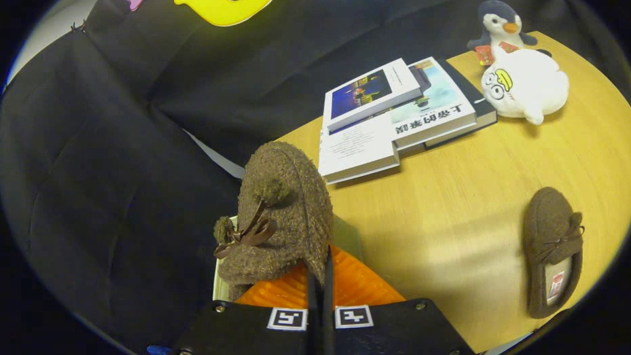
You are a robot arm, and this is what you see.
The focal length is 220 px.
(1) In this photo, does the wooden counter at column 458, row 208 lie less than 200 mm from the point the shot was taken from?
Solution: no
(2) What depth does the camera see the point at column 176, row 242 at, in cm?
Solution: 73.1 cm
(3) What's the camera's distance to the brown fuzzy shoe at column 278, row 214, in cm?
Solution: 13.6 cm
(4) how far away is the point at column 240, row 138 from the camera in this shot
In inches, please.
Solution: 36.4 in
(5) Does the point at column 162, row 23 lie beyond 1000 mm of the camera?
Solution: no
